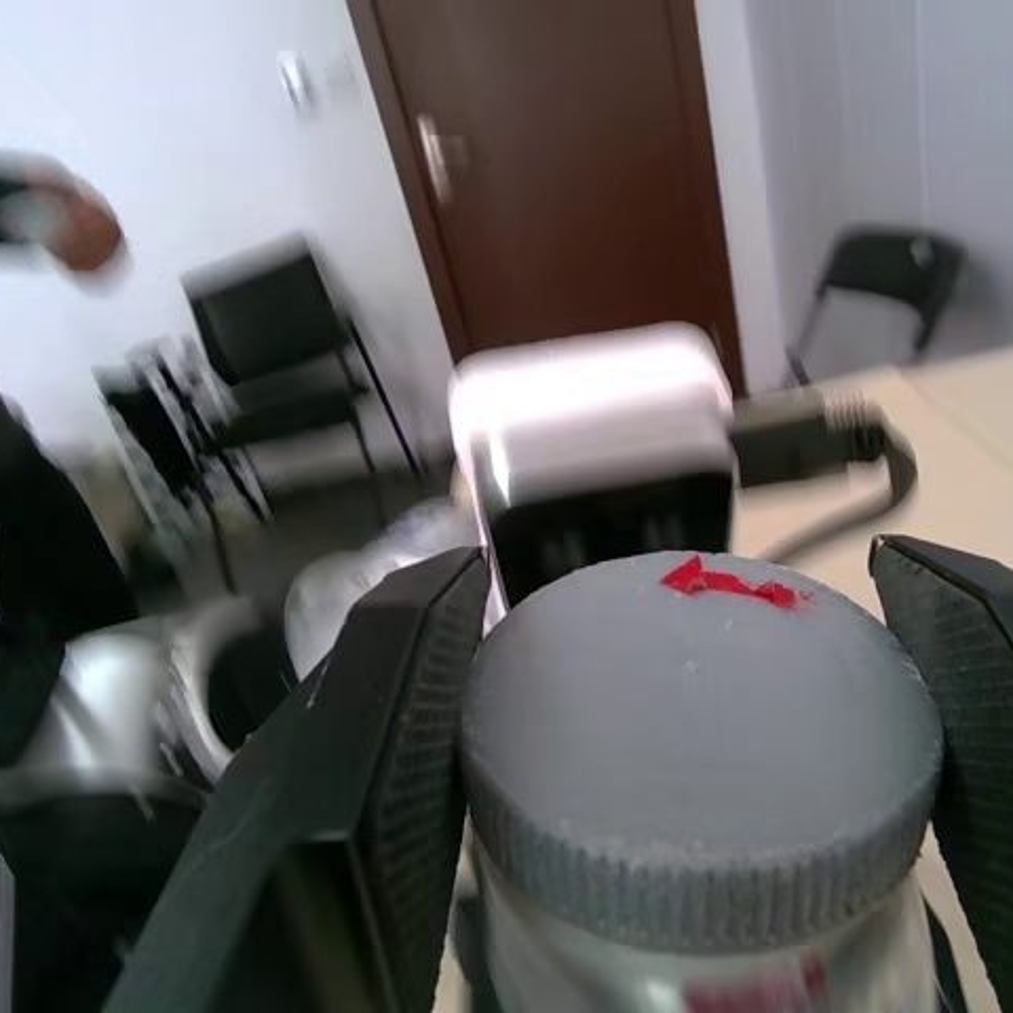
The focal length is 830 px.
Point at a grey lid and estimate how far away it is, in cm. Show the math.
Pixel: (703, 771)
Endpoints: (465, 752), (940, 752)
Size in the image = 940 − 465 = 475 px
Actual size ≈ 4.4 cm
Depth = focal length × actual size ÷ size in the image = 830 × 4.4 ÷ 475 = 7.7 cm
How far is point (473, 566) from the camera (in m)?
0.09
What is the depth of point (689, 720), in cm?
7.8
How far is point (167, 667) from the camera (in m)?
0.26
